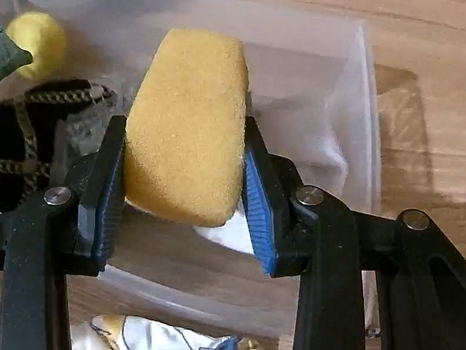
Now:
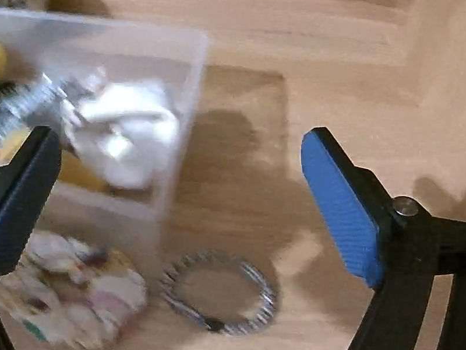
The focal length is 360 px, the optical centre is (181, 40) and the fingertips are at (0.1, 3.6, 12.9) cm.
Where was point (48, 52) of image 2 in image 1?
[119, 33]
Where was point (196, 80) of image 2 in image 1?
[358, 82]
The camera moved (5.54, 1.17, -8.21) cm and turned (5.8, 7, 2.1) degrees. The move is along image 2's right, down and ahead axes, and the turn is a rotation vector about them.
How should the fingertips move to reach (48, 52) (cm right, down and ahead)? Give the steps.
In image 1: (119, 33)
Lens distortion: too large to triangulate
Estimated depth ≈ 32.0 cm
Right of the camera ≈ -12.5 cm
Down from the camera ≈ 1.1 cm
Offset = (right, down, depth) - fingertips = (-12.5, 1.1, 32.0) - (0.1, 3.6, 12.9) = (-12.6, -2.5, 19.1) cm
Between the fingers? no
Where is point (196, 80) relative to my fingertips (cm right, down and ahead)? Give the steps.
In image 1: (358, 82)
Lens distortion: too large to triangulate
Estimated depth ≈ 22.8 cm
Right of the camera = (x - centre x) * depth / focal length = (196 - 181) * 22.8 / 360 = 0.9 cm
Down from the camera = (y - centre y) * depth / focal length = (80 - 40) * 22.8 / 360 = 2.5 cm
Offset = (right, down, depth) - fingertips = (0.9, 2.5, 22.8) - (0.1, 3.6, 12.9) = (0.8, -1.1, 9.9) cm
Between the fingers? no
